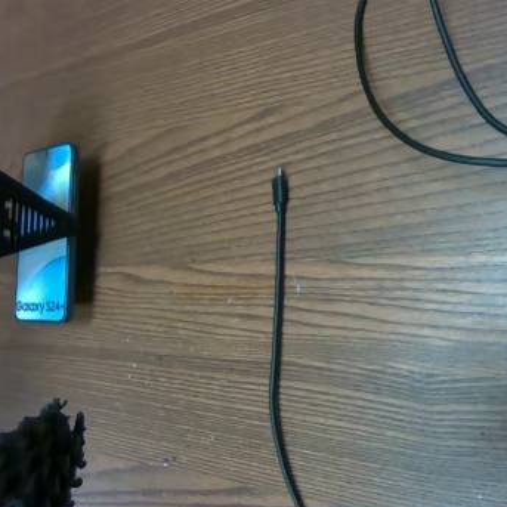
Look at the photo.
### Need the left-right offset of the phone at (52, 164) wrt the fingertips. Give it in mm. Tell me briefly.
Should be 246 mm to the left.

### In the approach direction, what's the distance between the fingertips and the phone at (52, 164) (mm)? Tell me briefly.
Roughly 350 mm.

